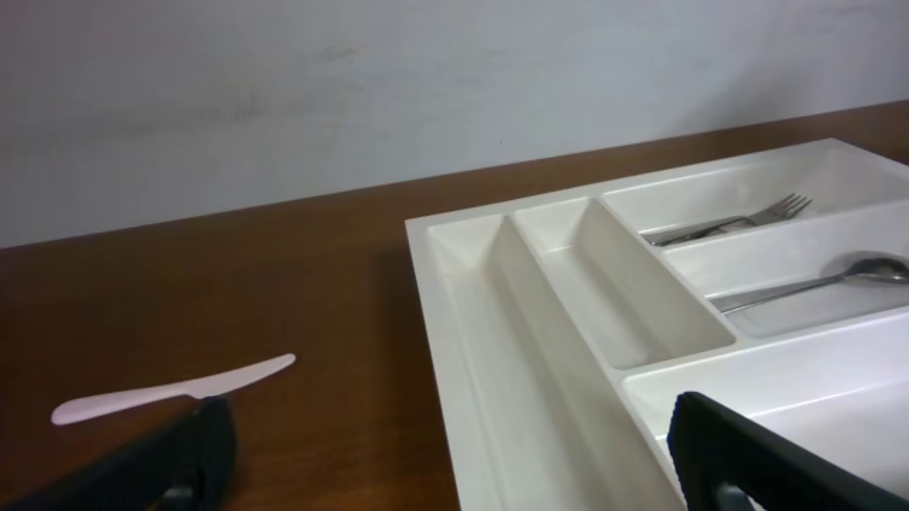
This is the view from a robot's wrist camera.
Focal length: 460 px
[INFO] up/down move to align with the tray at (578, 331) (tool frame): down 9.0 centimeters
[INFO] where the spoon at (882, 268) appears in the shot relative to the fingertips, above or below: above
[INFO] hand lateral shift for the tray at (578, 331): right 7.4 centimeters
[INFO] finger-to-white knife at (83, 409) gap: 37.5 centimeters
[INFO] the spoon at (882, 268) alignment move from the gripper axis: right 32.5 centimeters, down 8.9 centimeters
